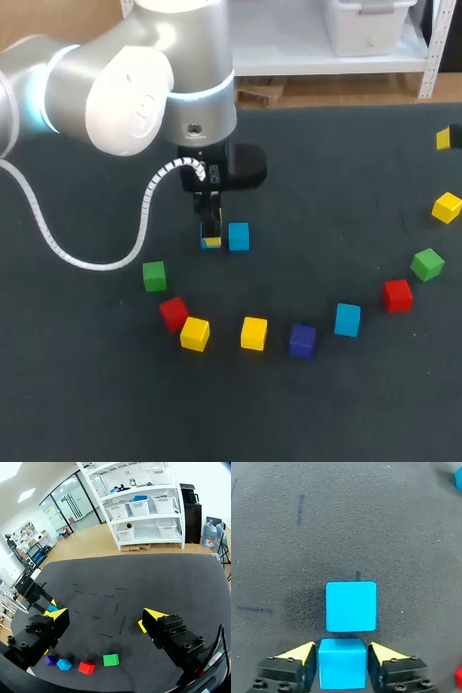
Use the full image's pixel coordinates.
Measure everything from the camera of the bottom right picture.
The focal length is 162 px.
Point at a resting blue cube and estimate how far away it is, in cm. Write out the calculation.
Pixel: (351, 606)
Endpoints: (324, 606), (377, 606)
Span in pixels = 377 − 324 = 53 px
Actual span ≈ 3.2 cm
Distance = focal length × actual span ÷ span in pixels = 162 × 3.2 ÷ 53 = 9.8 cm
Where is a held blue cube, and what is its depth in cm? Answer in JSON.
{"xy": [341, 665], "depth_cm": 9.1}
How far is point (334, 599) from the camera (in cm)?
9.6
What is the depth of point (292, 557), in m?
0.13
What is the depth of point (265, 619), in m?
0.12
